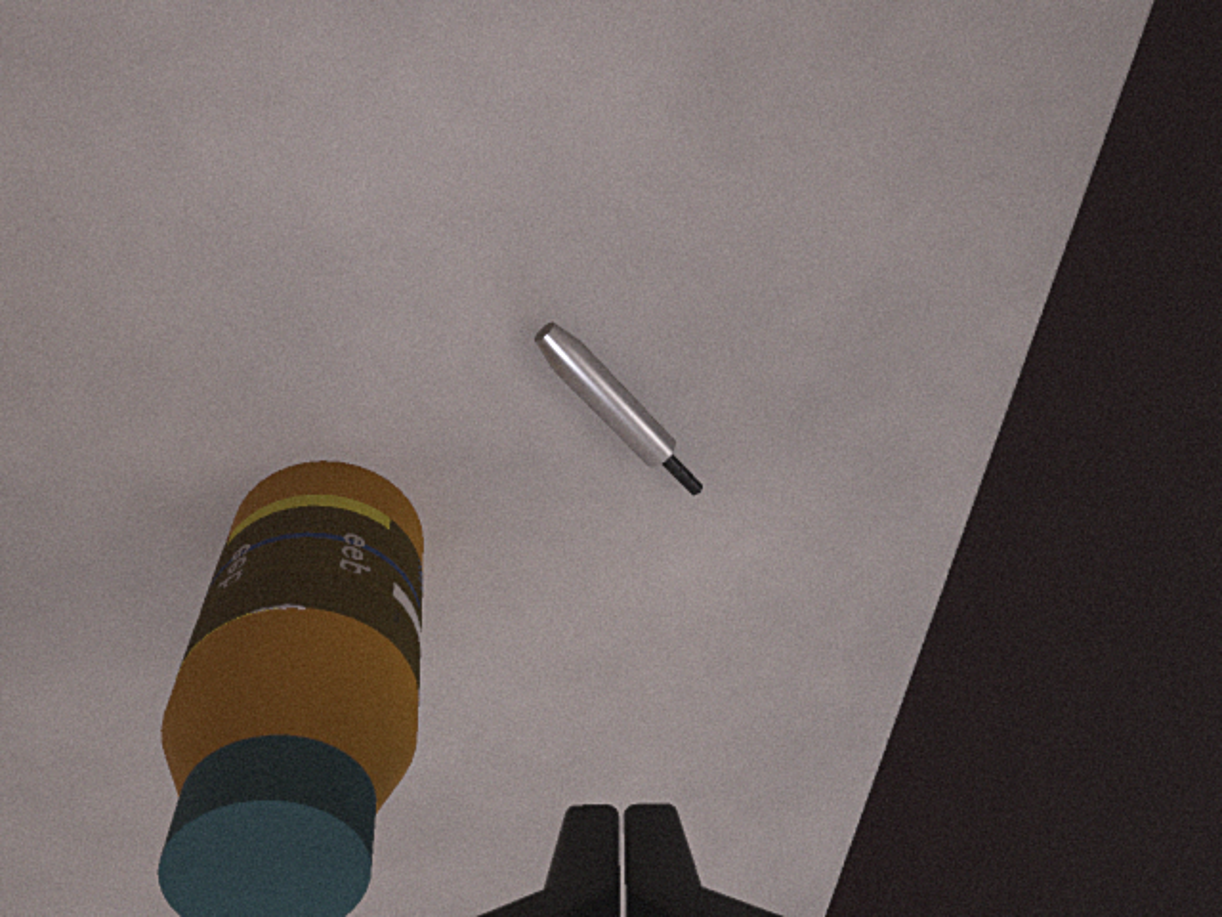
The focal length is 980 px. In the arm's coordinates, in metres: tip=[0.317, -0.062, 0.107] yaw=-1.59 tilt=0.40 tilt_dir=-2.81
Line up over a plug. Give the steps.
Plug: at (611, 402)
Where the gripper would land: (556, 519)
Offset right in the picture ~ 0.013 m
Offset up in the picture ~ 0.033 m
Picture right, in the arm's axes = (cos(yaw), sin(yaw)) = (cos(-1.59), sin(-1.59)) = (-0.019, -1.000)
Picture up, in the arm's axes = (-sin(yaw), cos(yaw)) = (1.000, -0.019)
Move = offset right * picture right + offset up * picture up = 0.013 * (-0.019, -1.000) + 0.033 * (1.000, -0.019) = (0.033, -0.014) m
Target = tip + move = (0.317, -0.062) + (0.033, -0.014) = (0.350, -0.076) m
Distance to move = sqrt(0.033**2 + (-0.014)**2) = 0.036 m
Lined up before the move (within 0.02 m)? 0.036 >= 0.02, so no
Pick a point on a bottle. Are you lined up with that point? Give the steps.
Bottle: at (294, 698)
Where the gripper would land: (556, 519)
Offset right in the picture ~ -0.047 m
Offset up in the picture ~ 0.016 m (measured parallel to the ground, though from here the point appears below the landing spot)
Picture right, in the arm's axes = (cos(yaw), sin(yaw)) = (cos(-1.59), sin(-1.59)) = (-0.019, -1.000)
Picture up, in the arm's axes = (-sin(yaw), cos(yaw)) = (1.000, -0.019)
Move = offset right * picture right + offset up * picture up = -0.047 * (-0.019, -1.000) + 0.016 * (1.000, -0.019) = (0.017, 0.047) m
Target = tip + move = (0.317, -0.062) + (0.017, 0.047) = (0.334, -0.015) m
Distance to move = sqrt(0.017**2 + 0.047**2) = 0.050 m
Lined up (within 0.02 m)? 0.050 >= 0.02, so no
